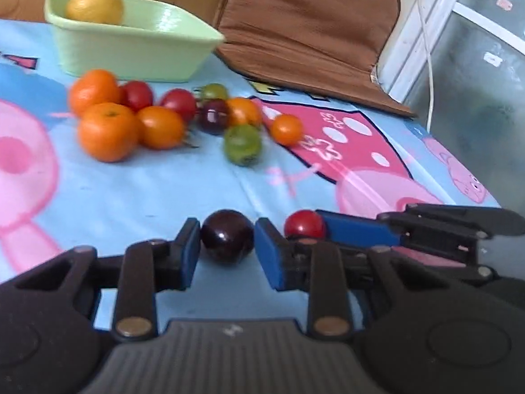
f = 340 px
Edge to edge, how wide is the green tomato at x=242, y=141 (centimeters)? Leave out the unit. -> 3
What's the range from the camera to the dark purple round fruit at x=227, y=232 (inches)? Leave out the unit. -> 6
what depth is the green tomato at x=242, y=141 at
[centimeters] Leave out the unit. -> 23
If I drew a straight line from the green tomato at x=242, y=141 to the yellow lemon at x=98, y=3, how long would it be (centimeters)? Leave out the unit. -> 21
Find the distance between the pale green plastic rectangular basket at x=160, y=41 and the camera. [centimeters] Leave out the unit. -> 27
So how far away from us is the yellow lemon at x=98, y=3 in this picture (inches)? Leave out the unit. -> 12
